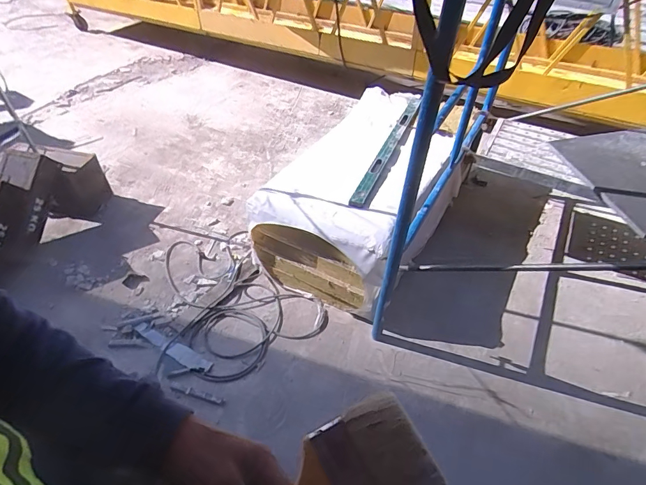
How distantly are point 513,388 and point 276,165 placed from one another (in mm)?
1761

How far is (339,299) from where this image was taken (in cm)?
162.7

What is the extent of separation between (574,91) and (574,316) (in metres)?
1.346

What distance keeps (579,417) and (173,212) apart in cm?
200.4

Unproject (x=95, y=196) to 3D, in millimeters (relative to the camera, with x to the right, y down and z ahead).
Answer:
(-1180, -237, 2092)

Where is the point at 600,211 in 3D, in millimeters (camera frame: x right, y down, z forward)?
(1422, -158, 2063)

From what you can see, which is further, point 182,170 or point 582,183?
point 182,170

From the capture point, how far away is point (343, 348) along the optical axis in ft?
4.999

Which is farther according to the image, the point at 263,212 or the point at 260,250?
the point at 260,250

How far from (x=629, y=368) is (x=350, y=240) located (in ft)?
3.683

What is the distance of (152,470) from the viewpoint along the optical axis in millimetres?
371

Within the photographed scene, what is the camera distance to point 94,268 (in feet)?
6.134

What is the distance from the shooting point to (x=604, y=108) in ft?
7.771

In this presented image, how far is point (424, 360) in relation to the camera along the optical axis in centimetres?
149.6

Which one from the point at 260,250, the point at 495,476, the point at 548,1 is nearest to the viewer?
the point at 548,1

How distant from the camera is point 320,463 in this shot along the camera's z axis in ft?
1.193

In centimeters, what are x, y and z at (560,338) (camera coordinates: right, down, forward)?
(92.3, 37.3, 156.6)

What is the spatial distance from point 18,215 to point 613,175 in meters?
2.559

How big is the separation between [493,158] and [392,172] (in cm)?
43.6

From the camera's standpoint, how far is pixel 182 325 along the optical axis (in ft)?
5.285

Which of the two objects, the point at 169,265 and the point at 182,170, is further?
the point at 182,170

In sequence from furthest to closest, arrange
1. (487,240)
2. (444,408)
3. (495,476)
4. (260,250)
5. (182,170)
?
1. (182,170)
2. (487,240)
3. (260,250)
4. (444,408)
5. (495,476)

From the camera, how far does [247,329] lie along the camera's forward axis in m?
1.605
